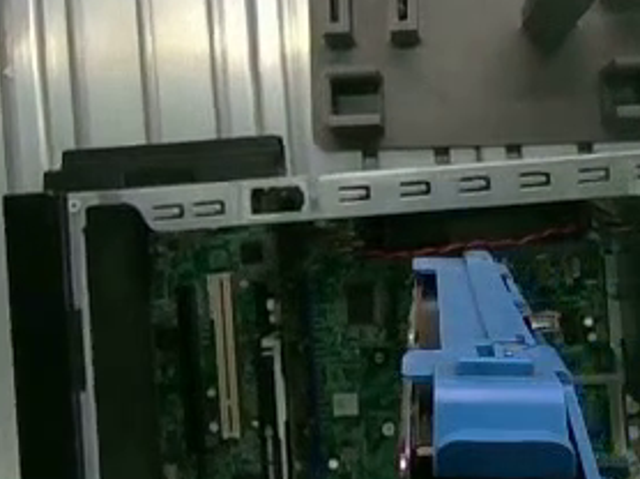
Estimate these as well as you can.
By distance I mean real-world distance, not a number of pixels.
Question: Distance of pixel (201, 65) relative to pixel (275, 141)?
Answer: 165 mm

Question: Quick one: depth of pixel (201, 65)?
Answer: 519 mm

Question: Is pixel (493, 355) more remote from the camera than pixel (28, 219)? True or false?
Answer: False

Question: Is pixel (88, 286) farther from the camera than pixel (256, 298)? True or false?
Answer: False

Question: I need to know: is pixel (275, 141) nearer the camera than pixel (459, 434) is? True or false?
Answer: False

